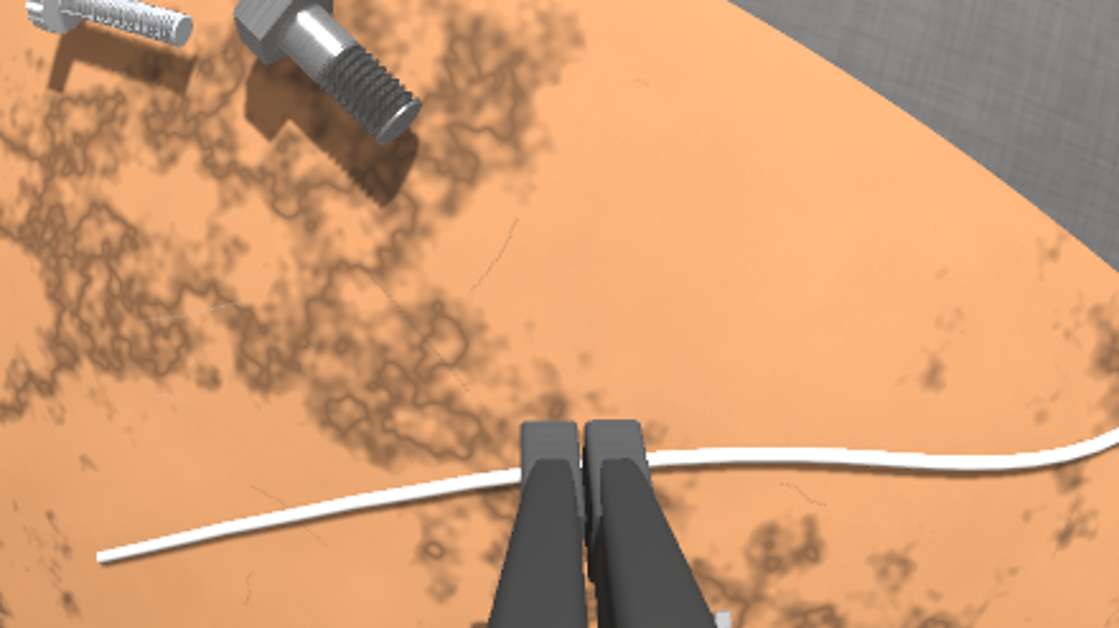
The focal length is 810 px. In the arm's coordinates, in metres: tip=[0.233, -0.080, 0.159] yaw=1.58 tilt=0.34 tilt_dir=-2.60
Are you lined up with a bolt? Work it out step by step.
Bolt: pixel (321, 47)
Where the gripper would land: (611, 344)
Error right in the picture ≈ -0.073 m
Error up in the picture ≈ 0.080 m
Picture right, in the arm's axes = (cos(yaw), sin(yaw)) = (cos(1.58), sin(1.58)) = (-0.009, 1.000)
Picture up, in the arm's axes = (-sin(yaw), cos(yaw)) = (-1.000, -0.009)
Move = error right × picture right + error up × picture up = -0.073 × (-0.009, 1.000) + 0.080 × (-1.000, -0.009) = (-0.079, -0.074) m
Goal = tip + move = (0.233, -0.080) + (-0.079, -0.074) = (0.154, -0.154) m
Distance to move = √((-0.079)² + (-0.074)²) = 0.108 m
Lined up (within 0.02 m)? 0.108 ≥ 0.02, so no
